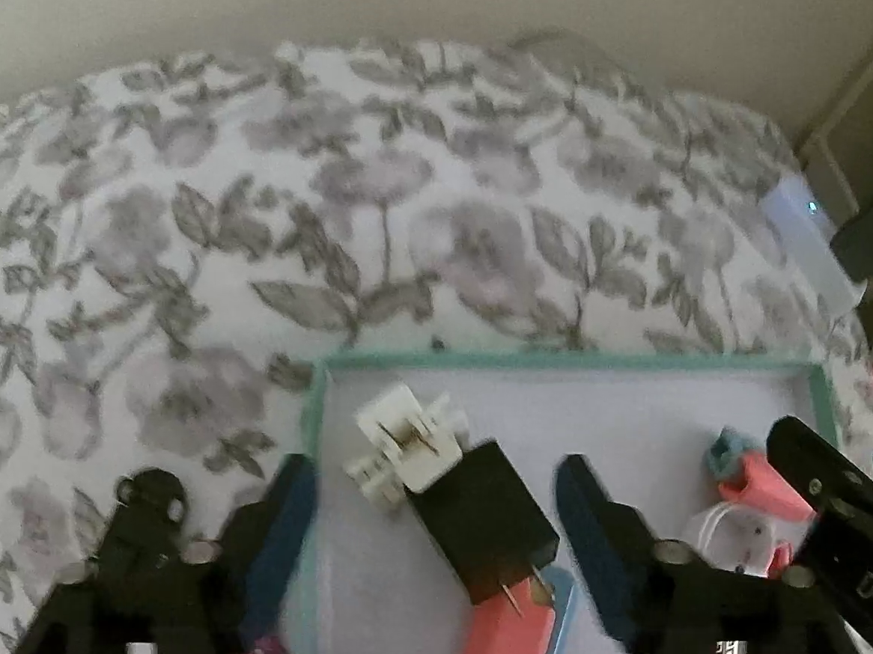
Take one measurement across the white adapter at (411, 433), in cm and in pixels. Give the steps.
Real size ≈ 4.6 cm
Endpoints: (353, 478), (448, 406)
Size in pixels = sqrt((448 - 353)^2 + (478 - 406)^2) = 119 px
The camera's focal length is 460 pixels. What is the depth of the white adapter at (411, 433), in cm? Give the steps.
Distance from the camera = focal length * real size / size in pixels = 460 * 4.6 / 119 = 17.8 cm
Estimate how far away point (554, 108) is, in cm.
30.0
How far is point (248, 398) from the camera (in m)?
0.21
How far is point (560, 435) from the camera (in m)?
0.21
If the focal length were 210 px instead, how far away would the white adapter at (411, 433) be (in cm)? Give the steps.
Distance from the camera = focal length * real size / size in pixels = 210 * 4.6 / 119 = 8.1 cm
